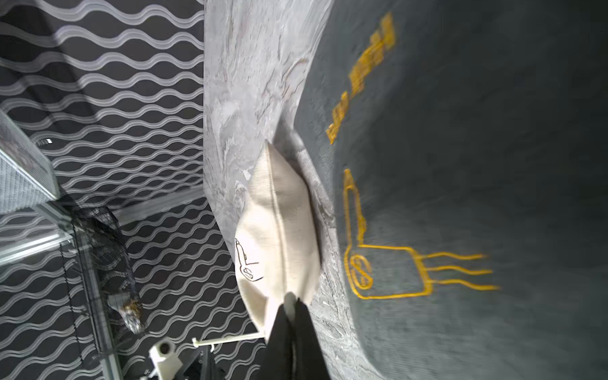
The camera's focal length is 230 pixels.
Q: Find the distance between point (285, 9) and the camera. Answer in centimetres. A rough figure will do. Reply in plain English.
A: From the lens, point (285, 9) is about 21 centimetres away.
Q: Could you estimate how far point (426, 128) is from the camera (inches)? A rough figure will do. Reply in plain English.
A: From the viewpoint of this photo, point (426, 128) is 3 inches away.
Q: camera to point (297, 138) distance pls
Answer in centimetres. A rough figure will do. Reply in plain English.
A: In this image, the depth of point (297, 138) is roughly 26 centimetres.
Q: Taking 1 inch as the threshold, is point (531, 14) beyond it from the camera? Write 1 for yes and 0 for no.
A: 1
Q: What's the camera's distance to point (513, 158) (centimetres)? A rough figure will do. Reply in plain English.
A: In this image, the depth of point (513, 158) is roughly 6 centimetres.
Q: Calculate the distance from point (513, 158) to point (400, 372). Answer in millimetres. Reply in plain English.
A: The 3D distance between point (513, 158) and point (400, 372) comes to 95 millimetres.
